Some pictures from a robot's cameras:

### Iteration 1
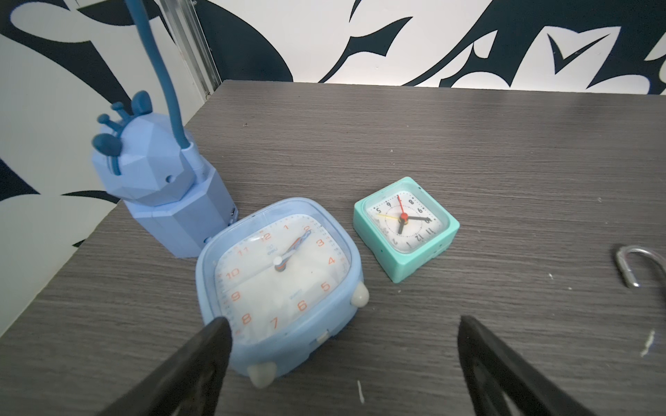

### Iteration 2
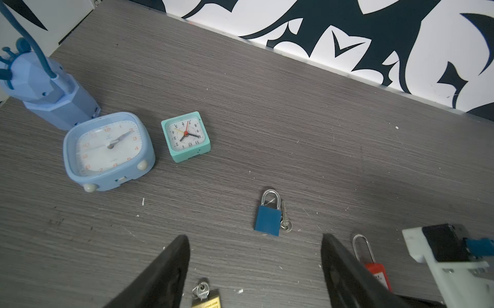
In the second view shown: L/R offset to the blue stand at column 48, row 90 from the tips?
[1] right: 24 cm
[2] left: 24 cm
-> 2
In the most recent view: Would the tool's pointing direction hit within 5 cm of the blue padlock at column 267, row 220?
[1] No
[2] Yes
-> 1
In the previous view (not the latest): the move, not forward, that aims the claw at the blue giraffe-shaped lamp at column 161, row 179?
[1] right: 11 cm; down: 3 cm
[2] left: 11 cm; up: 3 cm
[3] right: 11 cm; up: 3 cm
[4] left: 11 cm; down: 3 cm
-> 2
